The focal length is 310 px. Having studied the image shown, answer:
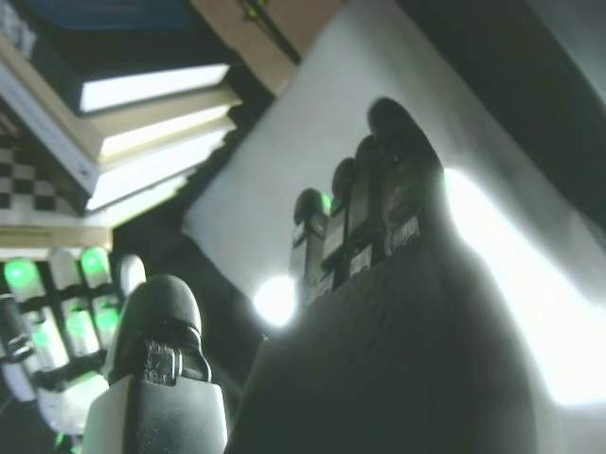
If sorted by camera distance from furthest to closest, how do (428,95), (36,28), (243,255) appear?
(243,255) → (428,95) → (36,28)

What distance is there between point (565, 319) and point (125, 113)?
0.614 m

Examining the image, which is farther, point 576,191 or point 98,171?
point 576,191

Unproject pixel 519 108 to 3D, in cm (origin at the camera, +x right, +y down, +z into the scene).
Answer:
(26.0, -17.8, 41.3)

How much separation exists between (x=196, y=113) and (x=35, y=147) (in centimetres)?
12.6

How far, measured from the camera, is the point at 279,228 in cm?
50.3

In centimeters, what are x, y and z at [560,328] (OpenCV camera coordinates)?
(36.7, 13.6, 48.1)

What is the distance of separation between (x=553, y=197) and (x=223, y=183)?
0.515 meters

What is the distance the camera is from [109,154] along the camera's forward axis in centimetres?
22.8

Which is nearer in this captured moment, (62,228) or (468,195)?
(62,228)

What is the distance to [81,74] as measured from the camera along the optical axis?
180mm

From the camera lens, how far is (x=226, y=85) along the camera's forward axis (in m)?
0.315

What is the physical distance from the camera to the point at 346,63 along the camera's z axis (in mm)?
331

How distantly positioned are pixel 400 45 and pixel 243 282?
1.563 feet

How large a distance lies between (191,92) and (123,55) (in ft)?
0.239

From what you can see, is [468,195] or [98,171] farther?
[468,195]

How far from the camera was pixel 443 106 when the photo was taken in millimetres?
355

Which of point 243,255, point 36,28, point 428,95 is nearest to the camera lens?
point 36,28

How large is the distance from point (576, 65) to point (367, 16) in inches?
9.51

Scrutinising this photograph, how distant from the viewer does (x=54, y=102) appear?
8.33 inches

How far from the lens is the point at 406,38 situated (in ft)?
1.084

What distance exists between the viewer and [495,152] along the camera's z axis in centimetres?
40.6

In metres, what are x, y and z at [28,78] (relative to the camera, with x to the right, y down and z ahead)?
(-0.206, -0.114, 0.210)
